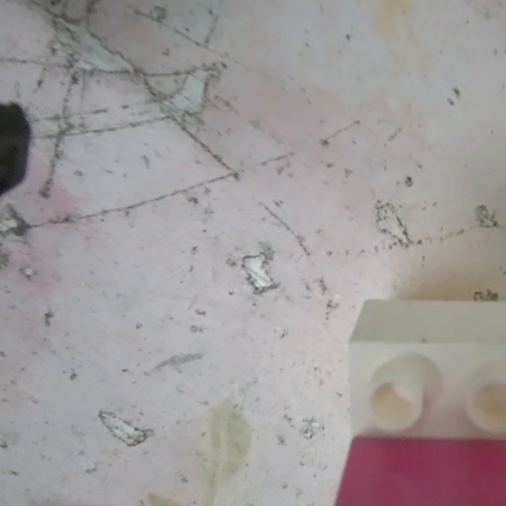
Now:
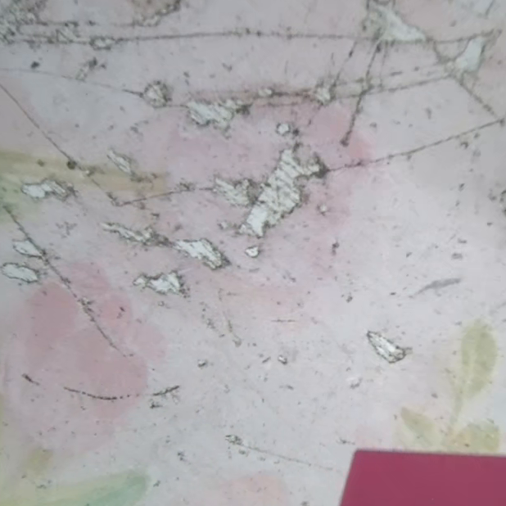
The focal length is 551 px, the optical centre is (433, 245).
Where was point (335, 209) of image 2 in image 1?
[42, 272]
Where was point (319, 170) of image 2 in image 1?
[17, 226]
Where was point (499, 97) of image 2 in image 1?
[229, 145]
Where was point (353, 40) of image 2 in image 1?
[41, 66]
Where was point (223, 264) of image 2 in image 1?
out of view
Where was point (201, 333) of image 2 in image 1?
out of view
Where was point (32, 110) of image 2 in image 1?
out of view
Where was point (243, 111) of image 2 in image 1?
out of view
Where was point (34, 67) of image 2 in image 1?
out of view
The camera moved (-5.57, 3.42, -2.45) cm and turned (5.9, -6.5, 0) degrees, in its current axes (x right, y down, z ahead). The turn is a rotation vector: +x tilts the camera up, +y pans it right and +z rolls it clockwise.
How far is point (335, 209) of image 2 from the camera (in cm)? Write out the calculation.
Match in image 1: (42, 272)
Lens distortion: small
With the camera's turn undone = (42, 272) rotated by (-5.9, 6.5, 0) degrees = (126, 326)
Disparity in x = 126 − 335 = -209 px
Pixels from centre = 126 − 433 = -307 px
Depth = (focal length × move right − pixels from centre × move ahead) ÷ disparity = (551 × (-5.57) − (-307) × (-2.45)) ÷ (-209) = (-3069.07 − 752.15) ÷ (-209) = -3821.22 ÷ (-209) = 18.3 cm
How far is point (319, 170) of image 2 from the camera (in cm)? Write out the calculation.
Match in image 1: (17, 226)
Lens distortion: small
With the camera's turn undone = (17, 226) rotated by (-5.9, 6.5, 0) degrees = (107, 282)
Disparity in x = 107 − 319 = -212 px
Pixels from centre = 107 − 433 = -326 px
Depth = (focal length × move right − pixels from centre × move ahead) ÷ disparity = (551 × (-5.57) − (-326) × (-2.45)) ÷ (-212) = (-3069.07 − 798.7) ÷ (-212) = -3867.77 ÷ (-212) = 18.2 cm
